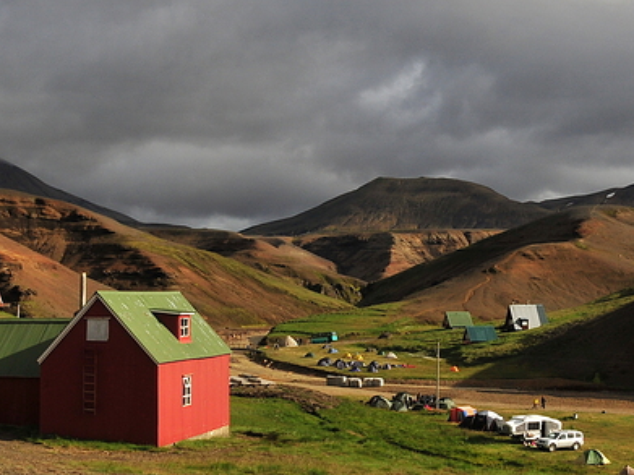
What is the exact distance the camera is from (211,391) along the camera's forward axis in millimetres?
46852

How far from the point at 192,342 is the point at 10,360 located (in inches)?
372

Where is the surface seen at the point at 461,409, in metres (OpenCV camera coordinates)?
(9.93, 11.75, 59.49)

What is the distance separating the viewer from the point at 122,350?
138 feet

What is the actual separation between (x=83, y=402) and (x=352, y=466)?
537 inches

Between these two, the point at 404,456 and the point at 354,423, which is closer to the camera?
the point at 404,456

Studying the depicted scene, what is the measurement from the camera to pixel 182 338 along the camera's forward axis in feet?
151

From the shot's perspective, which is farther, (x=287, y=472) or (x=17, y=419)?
(x=17, y=419)

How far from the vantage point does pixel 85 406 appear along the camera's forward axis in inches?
1667

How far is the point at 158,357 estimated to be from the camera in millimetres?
41212

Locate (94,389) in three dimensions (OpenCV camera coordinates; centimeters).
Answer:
(-1068, 730, 4215)

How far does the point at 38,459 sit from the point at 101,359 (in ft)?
23.6

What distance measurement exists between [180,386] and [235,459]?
266 inches

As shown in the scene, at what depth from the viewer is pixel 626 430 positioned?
2225 inches

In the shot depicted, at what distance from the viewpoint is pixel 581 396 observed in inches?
3095

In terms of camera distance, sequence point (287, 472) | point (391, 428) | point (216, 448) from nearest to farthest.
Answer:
1. point (287, 472)
2. point (216, 448)
3. point (391, 428)

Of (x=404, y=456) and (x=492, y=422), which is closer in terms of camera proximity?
(x=404, y=456)

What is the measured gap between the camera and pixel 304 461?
38118 millimetres

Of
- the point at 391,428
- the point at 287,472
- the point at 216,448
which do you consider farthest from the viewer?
the point at 391,428

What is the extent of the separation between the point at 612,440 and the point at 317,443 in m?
19.1

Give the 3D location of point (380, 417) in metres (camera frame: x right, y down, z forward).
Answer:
(4.27, 12.03, 58.36)

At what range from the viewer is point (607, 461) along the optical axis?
43.9 m

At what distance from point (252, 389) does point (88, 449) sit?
33.0m
